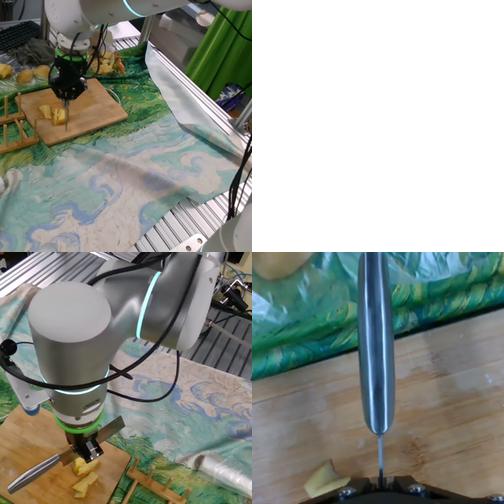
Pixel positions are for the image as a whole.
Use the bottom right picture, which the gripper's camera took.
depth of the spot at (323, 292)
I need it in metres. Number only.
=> 0.31
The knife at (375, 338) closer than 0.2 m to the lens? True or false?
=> true
